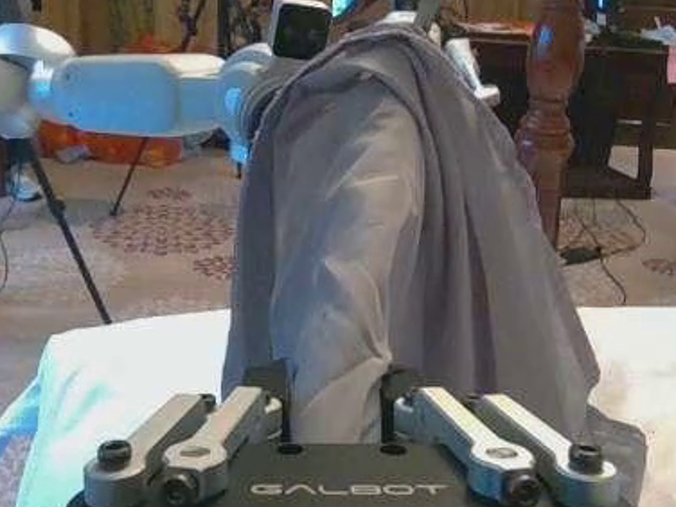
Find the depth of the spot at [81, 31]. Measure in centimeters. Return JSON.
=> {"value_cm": 467.3}
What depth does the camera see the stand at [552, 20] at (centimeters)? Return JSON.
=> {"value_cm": 104.4}
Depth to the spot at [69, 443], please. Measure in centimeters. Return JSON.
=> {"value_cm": 68.8}
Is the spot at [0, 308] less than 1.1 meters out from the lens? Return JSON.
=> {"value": false}
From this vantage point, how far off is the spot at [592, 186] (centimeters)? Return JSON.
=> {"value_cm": 381.0}
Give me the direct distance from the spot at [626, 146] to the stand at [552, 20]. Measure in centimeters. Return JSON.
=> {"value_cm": 384.2}
